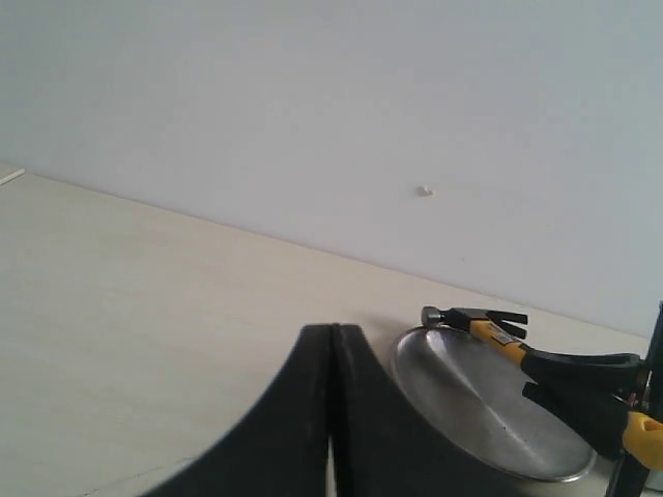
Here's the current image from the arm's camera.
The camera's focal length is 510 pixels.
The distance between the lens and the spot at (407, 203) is 68 cm.
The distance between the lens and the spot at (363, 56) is 60 cm.
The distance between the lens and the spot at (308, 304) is 58 cm.
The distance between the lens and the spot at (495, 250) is 71 cm.
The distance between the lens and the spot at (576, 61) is 60 cm.
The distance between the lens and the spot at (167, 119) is 63 cm.
